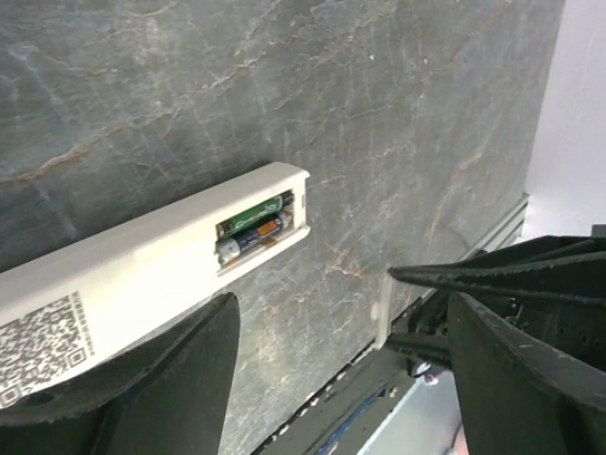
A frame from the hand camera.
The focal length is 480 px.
Figure out whether the point at (97, 85) or the point at (325, 112) is nearer the camera.
1: the point at (97, 85)
2: the point at (325, 112)
-> 1: the point at (97, 85)
Find the depth of the point at (347, 244).
1: 9.1 cm
2: 31.6 cm
3: 58.8 cm
4: 17.0 cm
-> 2: 31.6 cm
Which of the point at (255, 385) and the point at (101, 339) is at the greater distance from the camera?
1: the point at (101, 339)
2: the point at (255, 385)
-> 2: the point at (255, 385)
What's the distance from my viewpoint to the point at (110, 31)?
1: 8.9 cm
2: 5.0 cm
3: 15.8 cm
-> 3: 15.8 cm
does the point at (248, 316) sit further than 13 cm away from the lens
1: No
2: Yes
-> 2: Yes
So how far is the point at (255, 385) from the point at (248, 316)?
1: 1.2 cm
2: 5.0 cm
3: 2.5 cm
-> 2: 5.0 cm
